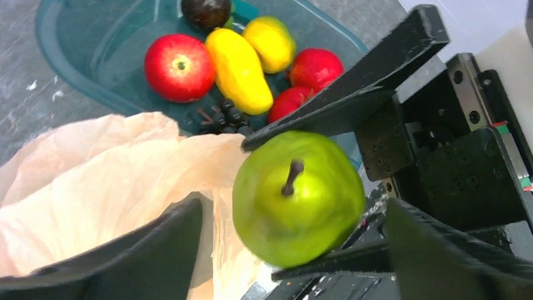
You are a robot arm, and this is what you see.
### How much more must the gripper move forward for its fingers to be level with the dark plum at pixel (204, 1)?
~334 mm

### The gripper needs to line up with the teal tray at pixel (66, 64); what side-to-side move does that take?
209 mm to the left

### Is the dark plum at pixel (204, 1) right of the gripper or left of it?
Left

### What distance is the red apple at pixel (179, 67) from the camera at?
~355 mm

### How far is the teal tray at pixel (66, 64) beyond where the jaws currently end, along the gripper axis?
~184 mm

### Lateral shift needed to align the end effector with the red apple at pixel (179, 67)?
123 mm to the left

